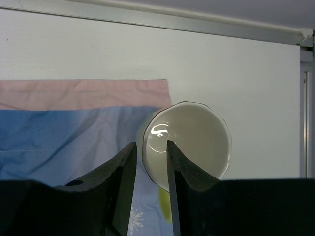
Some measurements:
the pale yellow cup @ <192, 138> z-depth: 238 mm
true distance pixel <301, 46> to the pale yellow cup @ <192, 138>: 292 mm
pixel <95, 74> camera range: 254 mm
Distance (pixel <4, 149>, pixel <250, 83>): 353 mm
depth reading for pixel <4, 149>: 222 mm
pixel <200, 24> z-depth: 295 mm
